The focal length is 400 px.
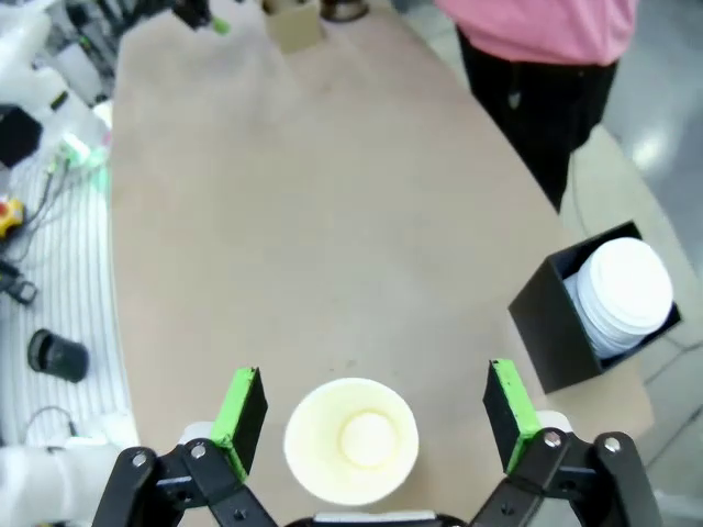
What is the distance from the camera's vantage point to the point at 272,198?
531 mm

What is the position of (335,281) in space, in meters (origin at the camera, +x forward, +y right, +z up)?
(0.475, -0.020, -0.011)

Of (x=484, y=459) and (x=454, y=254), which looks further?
(x=454, y=254)

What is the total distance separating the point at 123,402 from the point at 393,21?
2.788 ft

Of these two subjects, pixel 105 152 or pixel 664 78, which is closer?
pixel 105 152

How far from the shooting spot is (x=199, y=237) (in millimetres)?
521

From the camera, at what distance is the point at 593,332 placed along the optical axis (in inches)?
11.86

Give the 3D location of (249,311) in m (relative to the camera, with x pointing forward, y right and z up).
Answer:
(0.472, -0.123, -0.047)

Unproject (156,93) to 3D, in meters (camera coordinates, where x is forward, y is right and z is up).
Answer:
(0.662, -0.381, 0.348)

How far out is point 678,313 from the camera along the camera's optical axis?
27.5cm

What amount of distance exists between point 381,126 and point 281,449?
451 mm

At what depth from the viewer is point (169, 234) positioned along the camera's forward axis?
529 millimetres

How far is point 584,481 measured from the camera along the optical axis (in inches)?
3.24

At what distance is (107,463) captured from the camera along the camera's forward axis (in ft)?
1.506

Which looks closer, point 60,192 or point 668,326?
point 668,326

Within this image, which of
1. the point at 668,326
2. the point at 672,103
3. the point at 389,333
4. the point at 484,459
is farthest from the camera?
the point at 672,103

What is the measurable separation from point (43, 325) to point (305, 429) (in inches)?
28.16

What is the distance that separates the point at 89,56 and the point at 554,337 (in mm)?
2717

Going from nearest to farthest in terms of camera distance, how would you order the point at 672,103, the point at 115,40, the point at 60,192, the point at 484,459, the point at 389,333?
the point at 484,459, the point at 389,333, the point at 60,192, the point at 672,103, the point at 115,40

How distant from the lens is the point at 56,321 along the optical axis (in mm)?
658

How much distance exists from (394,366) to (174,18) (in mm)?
945

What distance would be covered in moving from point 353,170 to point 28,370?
76.7 cm

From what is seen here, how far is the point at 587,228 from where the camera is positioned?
4.643 ft
